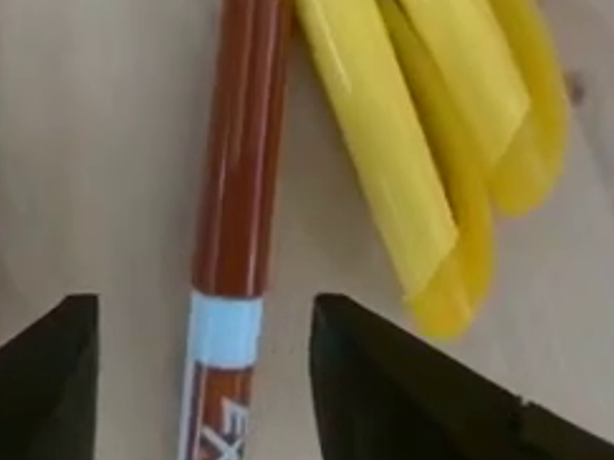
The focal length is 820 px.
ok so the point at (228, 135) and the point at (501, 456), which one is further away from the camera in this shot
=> the point at (228, 135)
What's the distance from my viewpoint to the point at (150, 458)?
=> about 5.3 inches
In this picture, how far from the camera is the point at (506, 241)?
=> about 5.6 inches
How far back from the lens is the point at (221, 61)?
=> about 4.6 inches
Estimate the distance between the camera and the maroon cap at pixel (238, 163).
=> about 4.6 inches
